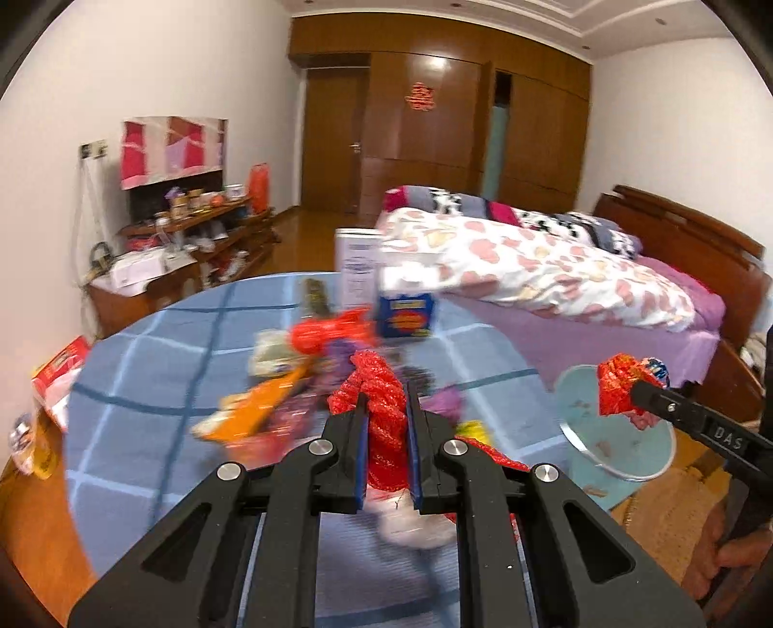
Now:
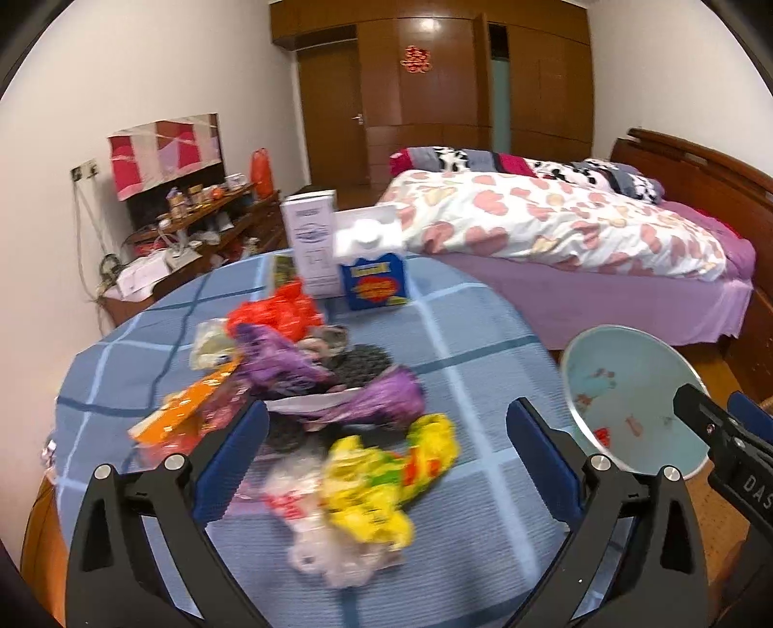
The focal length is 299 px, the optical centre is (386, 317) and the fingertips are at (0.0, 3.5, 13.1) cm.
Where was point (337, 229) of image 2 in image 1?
[384, 266]
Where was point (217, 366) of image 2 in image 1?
[278, 374]
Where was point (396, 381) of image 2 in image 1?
[450, 394]
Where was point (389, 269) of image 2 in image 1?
[423, 306]
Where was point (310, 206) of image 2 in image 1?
[363, 241]
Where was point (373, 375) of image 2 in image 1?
[421, 389]
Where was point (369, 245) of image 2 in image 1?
[412, 284]
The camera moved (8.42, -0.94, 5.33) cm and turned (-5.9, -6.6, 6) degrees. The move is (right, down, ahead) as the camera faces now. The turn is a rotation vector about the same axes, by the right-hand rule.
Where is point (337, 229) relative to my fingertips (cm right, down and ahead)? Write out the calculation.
Match in image 1: (384, 266)
Lens distortion: small
Corrected for the turn = (384, 266) rotated by (5.9, 6.6, -6) degrees = (412, 232)
Parallax in x = 412 - 337 = 75 px
Pixels from centre = 412 - 386 = 26 px
Depth = (focal length * move right - pixels from centre * move ahead) / parallax = (299 * 8.42 - 26 * 5.33) / 75 = (2517.58 - 138.58) / 75 = 2379 / 75 = 31.7 cm
Right of the camera ~ -5.5 cm
Down from the camera ~ -9.7 cm
From the fingertips = (right, down, depth) - fingertips = (-5.5, -9.7, 31.7) - (0.0, 3.5, 13.1) = (-5.5, -13.2, 18.6) cm
Between the fingers? no
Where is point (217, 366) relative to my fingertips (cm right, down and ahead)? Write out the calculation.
Match in image 1: (278, 374)
Lens distortion: too large to triangulate
Estimated depth ~ 24.0 cm
Right of the camera ~ -15.5 cm
Down from the camera ~ 4.5 cm
From the fingertips = (right, down, depth) - fingertips = (-15.5, 4.5, 24.0) - (0.0, 3.5, 13.1) = (-15.5, 1.0, 10.9) cm
Between the fingers? no
